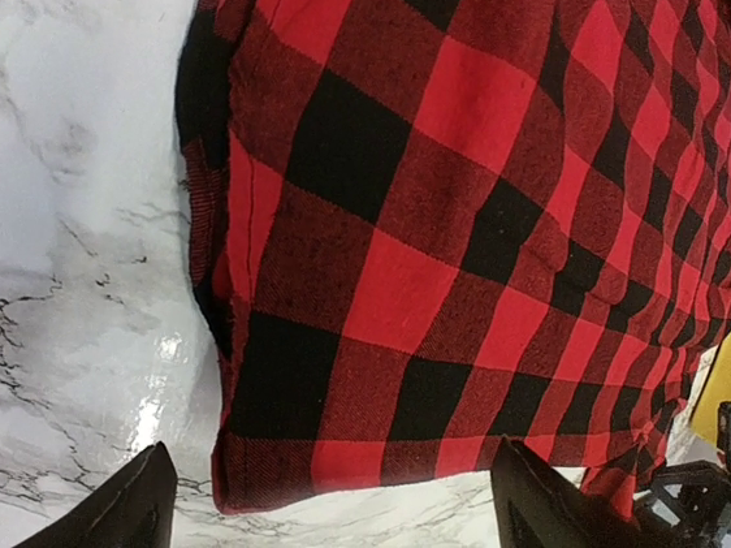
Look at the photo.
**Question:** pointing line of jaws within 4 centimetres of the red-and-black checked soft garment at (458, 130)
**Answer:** Nope.

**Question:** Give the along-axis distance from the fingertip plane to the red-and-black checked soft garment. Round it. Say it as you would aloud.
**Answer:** Nine centimetres.

